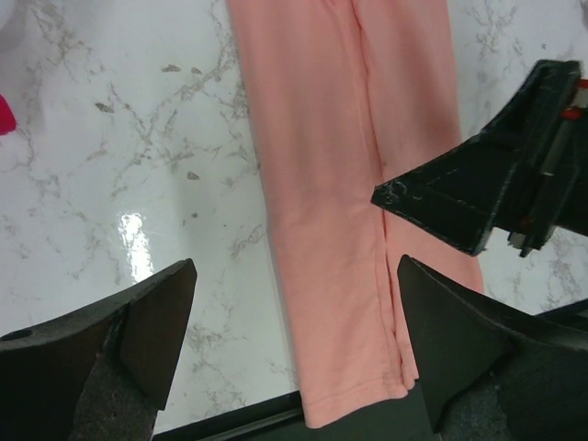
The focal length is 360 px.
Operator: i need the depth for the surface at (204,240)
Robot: Around 31.6 centimeters
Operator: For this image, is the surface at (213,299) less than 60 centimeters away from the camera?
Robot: Yes
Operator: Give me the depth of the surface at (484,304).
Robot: Around 9.4 centimeters
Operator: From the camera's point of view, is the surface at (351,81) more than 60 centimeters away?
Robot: No
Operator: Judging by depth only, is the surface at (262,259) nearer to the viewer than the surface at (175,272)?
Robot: No
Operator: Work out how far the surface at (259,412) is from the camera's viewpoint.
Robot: Around 34.0 centimeters
